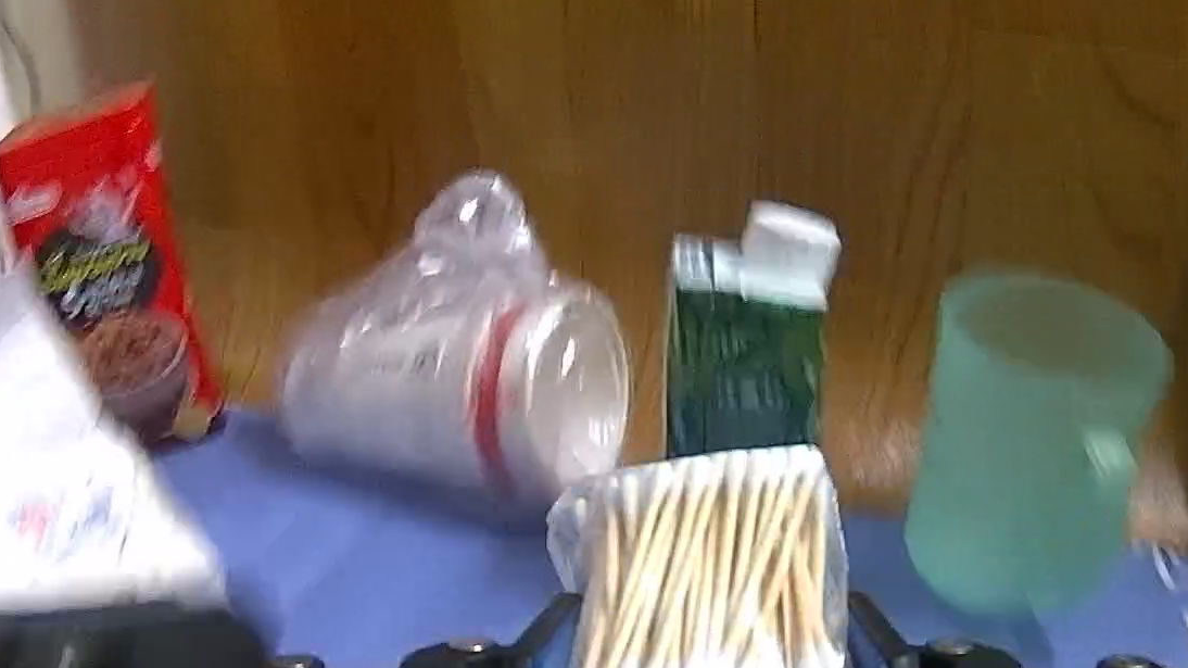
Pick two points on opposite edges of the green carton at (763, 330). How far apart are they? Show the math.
Physical size ~ 4.4 cm
Endpoints: (668, 326), (823, 333)
Apparent size = sqrt((823 - 668)**2 + (333 - 326)**2) = 155 px
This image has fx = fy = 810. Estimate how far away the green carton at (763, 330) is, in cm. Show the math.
Distance from the camera = focal length * physical size / apparent size = 810 * 4.4 / 155 = 23.0 cm
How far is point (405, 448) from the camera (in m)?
0.32
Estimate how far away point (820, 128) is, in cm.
31.8
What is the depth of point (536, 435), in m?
0.29
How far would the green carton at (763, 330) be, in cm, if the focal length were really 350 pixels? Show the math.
Distance from the camera = focal length * physical size / apparent size = 350 * 4.4 / 155 = 9.9 cm
